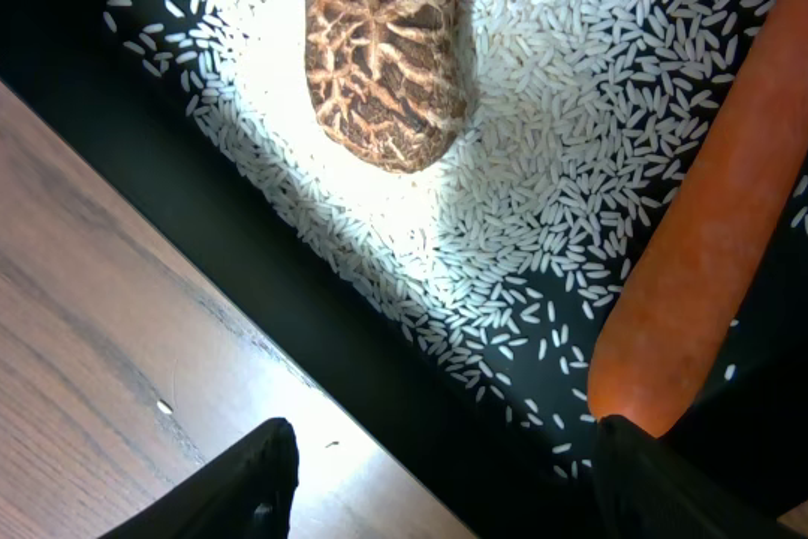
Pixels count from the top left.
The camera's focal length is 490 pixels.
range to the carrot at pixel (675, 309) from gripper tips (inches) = 3
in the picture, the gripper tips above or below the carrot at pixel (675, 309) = below
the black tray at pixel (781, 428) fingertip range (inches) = 4
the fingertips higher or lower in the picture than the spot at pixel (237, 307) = lower
